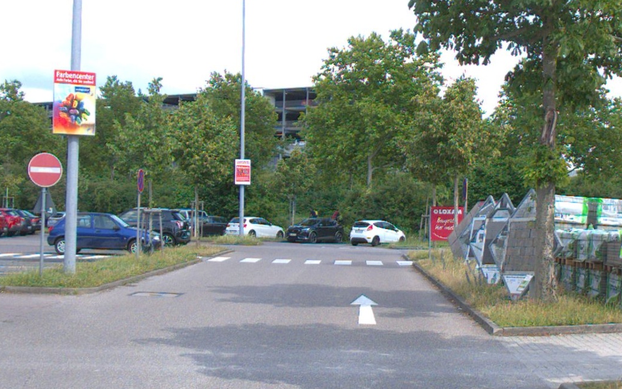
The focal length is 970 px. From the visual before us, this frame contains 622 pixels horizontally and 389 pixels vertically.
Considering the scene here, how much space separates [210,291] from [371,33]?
62174 mm

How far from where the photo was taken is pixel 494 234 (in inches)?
724

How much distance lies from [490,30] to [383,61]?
61464 mm

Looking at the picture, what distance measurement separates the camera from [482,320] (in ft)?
45.3

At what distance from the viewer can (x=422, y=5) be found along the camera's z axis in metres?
14.4

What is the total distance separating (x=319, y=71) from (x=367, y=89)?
4.29m

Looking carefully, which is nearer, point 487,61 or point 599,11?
point 599,11

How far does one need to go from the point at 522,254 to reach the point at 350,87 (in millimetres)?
62304

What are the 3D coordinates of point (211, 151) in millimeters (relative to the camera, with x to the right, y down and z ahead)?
(-3559, -1482, 35304)

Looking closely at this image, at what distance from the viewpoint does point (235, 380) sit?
8883mm

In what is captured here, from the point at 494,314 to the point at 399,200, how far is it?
51542mm

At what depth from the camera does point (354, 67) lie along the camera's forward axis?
248ft

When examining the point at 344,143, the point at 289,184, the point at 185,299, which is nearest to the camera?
the point at 185,299

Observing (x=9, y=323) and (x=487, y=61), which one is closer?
(x=9, y=323)

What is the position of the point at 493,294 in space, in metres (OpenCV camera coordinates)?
(3.11, 1.62, 16.40)

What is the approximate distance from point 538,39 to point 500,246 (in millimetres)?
3456

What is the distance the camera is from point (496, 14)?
45.3 feet

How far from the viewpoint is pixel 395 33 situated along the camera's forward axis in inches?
2960

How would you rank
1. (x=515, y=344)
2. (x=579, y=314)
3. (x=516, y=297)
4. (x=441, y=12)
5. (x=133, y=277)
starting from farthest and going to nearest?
(x=133, y=277), (x=516, y=297), (x=441, y=12), (x=579, y=314), (x=515, y=344)

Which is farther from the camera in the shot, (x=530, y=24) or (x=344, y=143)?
(x=344, y=143)

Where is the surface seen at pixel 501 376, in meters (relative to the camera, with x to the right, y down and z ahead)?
(1.81, 1.65, 9.12)

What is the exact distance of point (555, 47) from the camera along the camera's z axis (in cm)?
1405

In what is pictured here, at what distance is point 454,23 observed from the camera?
14.9 meters
